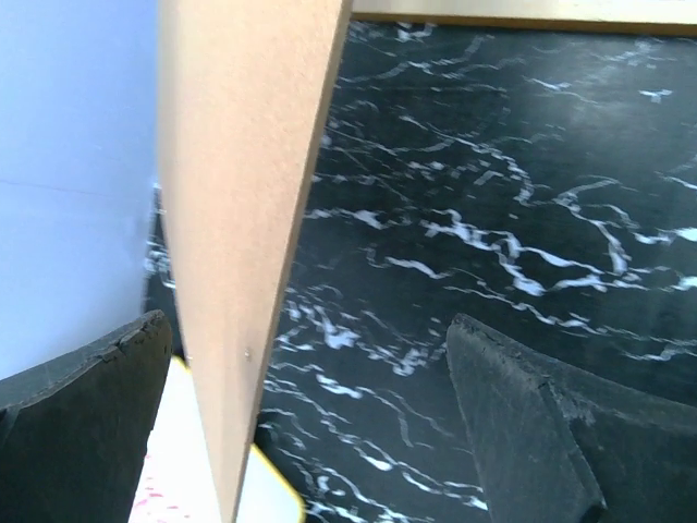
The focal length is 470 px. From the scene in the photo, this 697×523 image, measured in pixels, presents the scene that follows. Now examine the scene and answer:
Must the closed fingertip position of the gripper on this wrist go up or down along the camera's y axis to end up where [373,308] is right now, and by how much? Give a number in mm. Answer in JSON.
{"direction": "down", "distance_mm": 27}

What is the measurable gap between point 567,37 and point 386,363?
31.3 cm

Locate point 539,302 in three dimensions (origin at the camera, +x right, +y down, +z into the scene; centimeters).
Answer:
(15.1, 3.3, 38.5)

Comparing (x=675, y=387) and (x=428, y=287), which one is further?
(x=428, y=287)

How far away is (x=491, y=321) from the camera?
405mm

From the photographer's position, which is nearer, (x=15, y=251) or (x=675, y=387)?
(x=675, y=387)

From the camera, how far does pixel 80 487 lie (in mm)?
88

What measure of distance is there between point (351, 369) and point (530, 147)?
26.3cm

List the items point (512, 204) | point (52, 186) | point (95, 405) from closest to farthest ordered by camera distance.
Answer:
1. point (95, 405)
2. point (512, 204)
3. point (52, 186)

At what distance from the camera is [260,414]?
54.8cm

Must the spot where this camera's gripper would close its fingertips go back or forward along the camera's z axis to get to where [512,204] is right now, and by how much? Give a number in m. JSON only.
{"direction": "forward", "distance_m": 0.247}

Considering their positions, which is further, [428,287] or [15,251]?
[15,251]

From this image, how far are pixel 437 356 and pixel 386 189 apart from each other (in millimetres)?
164

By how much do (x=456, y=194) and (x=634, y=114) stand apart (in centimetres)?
13.9

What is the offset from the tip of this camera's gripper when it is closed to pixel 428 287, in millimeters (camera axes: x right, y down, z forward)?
(85, 4, 287)

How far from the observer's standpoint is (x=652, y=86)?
0.345 meters

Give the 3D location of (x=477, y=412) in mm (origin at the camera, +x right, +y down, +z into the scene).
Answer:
(34, 40, 126)

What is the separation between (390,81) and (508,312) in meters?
0.241

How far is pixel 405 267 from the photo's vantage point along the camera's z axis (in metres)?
0.447

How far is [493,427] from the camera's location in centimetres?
11.6

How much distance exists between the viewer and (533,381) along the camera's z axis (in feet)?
0.309

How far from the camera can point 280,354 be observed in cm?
53.2

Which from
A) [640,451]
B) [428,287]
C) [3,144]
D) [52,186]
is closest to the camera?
[640,451]

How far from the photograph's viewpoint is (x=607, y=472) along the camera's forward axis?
7.1 centimetres

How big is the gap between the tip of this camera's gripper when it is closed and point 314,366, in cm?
36.9

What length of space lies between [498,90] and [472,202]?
0.308 ft

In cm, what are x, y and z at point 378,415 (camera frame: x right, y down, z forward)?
(2.9, 15.1, 46.2)
